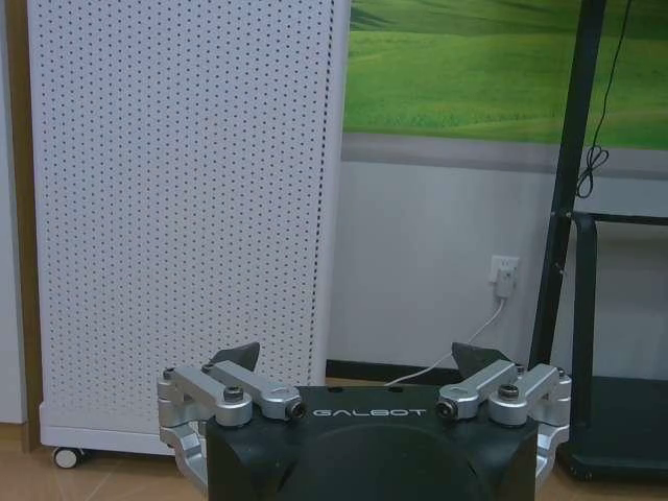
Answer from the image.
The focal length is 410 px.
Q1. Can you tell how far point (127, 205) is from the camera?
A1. 29.2 in

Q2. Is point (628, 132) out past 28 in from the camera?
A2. yes

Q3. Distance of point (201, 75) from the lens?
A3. 27.7 in

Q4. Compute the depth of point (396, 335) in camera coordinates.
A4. 51.5 in

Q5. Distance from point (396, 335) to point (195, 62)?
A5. 37.4 in

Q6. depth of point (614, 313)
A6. 50.0 in

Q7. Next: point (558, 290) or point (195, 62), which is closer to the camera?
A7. point (195, 62)

